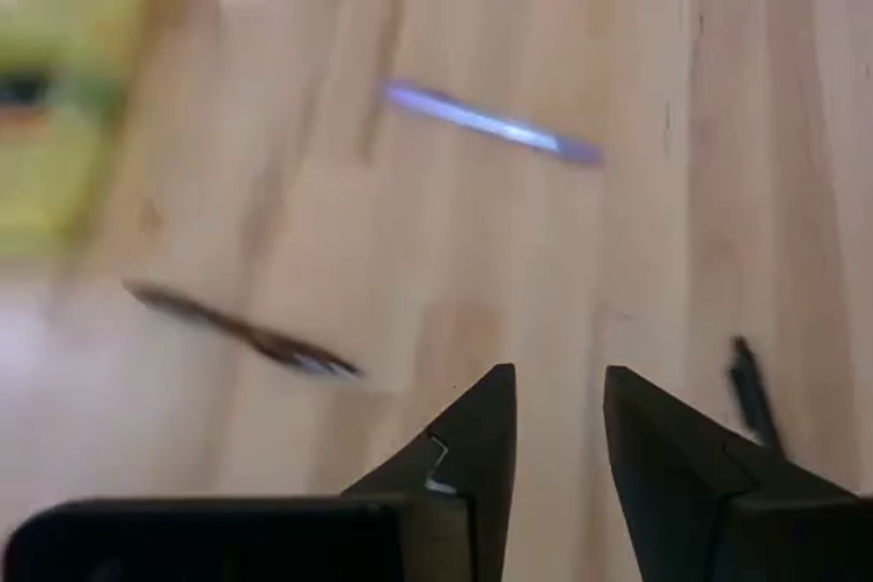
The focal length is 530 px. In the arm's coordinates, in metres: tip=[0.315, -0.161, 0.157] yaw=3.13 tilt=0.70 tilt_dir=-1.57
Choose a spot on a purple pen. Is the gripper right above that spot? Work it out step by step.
Purple pen: pixel (419, 99)
Spot straight below the gripper: (540, 443)
Gap right in the picture: about -0.067 m
Gap up in the picture: about 0.195 m
Picture right, in the arm's axes = (cos(yaw), sin(yaw)) = (cos(3.13), sin(3.13)) = (-1.000, 0.012)
Picture up, in the arm's axes = (-sin(yaw), cos(yaw)) = (-0.012, -1.000)
Move = gap right * picture right + gap up * picture up = -0.067 * (-1.000, 0.012) + 0.195 * (-0.012, -1.000) = (0.065, -0.196) m
New position = tip + move = (0.315, -0.161) + (0.065, -0.196) = (0.380, -0.357) m
Length of the move = sqrt(0.065^2 + (-0.196)^2) = 0.206 m
Lined up (within 0.02 m)? 0.206 >= 0.02, so no
